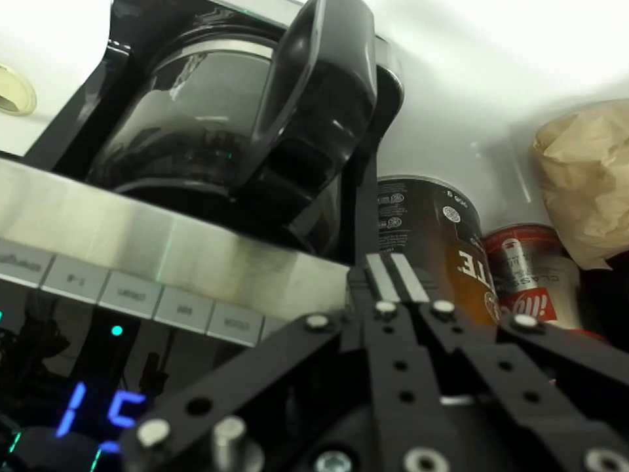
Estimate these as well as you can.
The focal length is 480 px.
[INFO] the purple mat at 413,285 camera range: Purple mat not found
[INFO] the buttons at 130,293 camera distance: 15 cm
